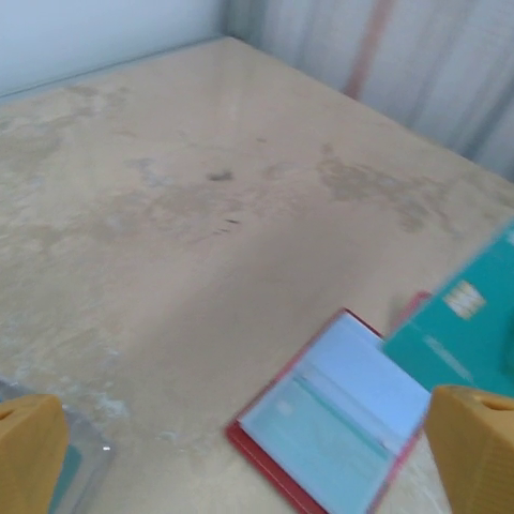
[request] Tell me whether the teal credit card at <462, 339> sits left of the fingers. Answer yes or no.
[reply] no
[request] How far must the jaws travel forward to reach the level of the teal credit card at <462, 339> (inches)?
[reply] 1.3 in
